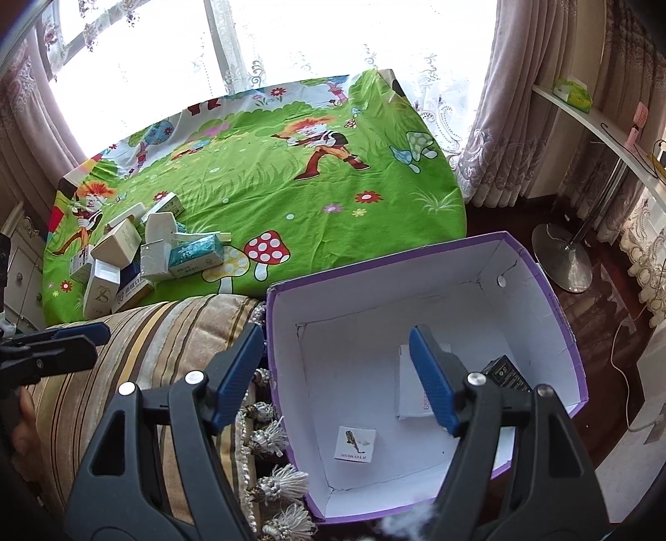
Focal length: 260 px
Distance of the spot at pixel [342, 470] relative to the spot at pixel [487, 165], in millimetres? Approximately 1060 millimetres.
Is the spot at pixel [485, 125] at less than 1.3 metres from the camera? yes
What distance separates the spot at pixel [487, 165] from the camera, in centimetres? 85 centimetres from the camera.
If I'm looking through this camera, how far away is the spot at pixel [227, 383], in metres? The camera is 0.07 metres from the spot at pixel [227, 383].
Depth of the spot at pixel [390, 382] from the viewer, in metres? It's roughly 0.29 metres from the lens.
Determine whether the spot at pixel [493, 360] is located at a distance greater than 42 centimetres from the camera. no
